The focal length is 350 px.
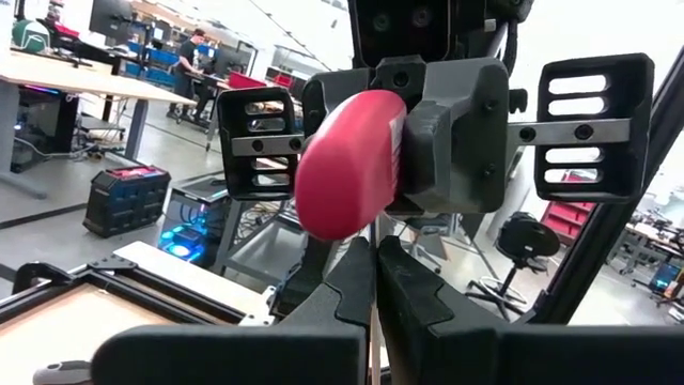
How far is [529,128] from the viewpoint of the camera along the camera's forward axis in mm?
143

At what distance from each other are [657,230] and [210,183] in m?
5.269

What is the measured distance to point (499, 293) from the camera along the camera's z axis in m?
3.300

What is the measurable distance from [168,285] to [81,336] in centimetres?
16.5

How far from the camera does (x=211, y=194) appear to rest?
79.05 inches

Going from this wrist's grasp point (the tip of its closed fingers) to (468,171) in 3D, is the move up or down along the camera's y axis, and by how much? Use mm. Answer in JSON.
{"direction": "up", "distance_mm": 28}

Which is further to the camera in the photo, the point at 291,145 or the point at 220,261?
the point at 220,261

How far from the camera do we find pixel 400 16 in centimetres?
16.4

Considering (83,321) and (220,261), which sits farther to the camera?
(220,261)

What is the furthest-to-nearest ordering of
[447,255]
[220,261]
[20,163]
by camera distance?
[447,255] > [20,163] > [220,261]

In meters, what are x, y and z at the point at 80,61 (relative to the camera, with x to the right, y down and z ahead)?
(-2.430, -1.234, 3.156)

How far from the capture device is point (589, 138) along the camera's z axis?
139 millimetres

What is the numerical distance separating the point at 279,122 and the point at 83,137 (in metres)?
4.126

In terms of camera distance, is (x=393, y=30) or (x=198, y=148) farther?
(x=198, y=148)

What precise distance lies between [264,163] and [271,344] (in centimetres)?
16.0

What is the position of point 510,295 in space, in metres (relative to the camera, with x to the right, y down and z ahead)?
(1.617, 0.976, 3.350)

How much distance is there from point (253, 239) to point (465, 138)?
7.794ft

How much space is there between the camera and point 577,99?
145 millimetres

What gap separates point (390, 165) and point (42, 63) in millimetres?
3565

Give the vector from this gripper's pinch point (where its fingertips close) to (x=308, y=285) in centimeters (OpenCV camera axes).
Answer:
(-6.9, 12.7, 45.5)

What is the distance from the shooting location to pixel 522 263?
3.003 meters

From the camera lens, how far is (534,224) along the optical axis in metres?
2.879

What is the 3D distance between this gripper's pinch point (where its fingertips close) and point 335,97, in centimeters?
7.0

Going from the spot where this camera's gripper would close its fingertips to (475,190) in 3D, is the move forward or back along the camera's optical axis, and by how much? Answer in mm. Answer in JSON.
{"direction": "forward", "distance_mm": 27}

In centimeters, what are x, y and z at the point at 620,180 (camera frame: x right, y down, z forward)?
(11.5, -0.6, 14.2)

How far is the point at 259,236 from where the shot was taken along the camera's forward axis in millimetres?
2454

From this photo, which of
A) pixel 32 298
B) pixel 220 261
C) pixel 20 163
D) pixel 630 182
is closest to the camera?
pixel 630 182
